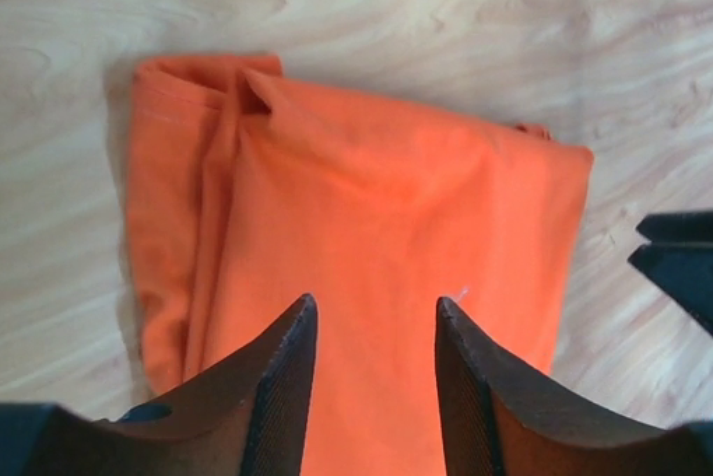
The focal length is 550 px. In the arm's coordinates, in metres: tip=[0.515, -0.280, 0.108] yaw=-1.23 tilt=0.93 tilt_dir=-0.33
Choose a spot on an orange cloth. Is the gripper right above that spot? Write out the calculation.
Orange cloth: pixel (280, 186)
Spot straight below the gripper: (268, 272)
Gap right in the picture ≈ 0.004 m
Gap up in the picture ≈ 0.030 m
Picture right, in the arm's axes = (cos(yaw), sin(yaw)) = (cos(-1.23), sin(-1.23)) = (0.334, -0.942)
Picture up, in the arm's axes = (-sin(yaw), cos(yaw)) = (0.942, 0.334)
Move = gap right × picture right + gap up × picture up = 0.004 × (0.334, -0.942) + 0.030 × (0.942, 0.334) = (0.030, 0.006) m
Goal = tip + move = (0.515, -0.280) + (0.030, 0.006) = (0.545, -0.274) m
Length of the move = √(0.030² + 0.006²) = 0.031 m
Lined up (within 0.02 m)? 0.031 ≥ 0.02, so no
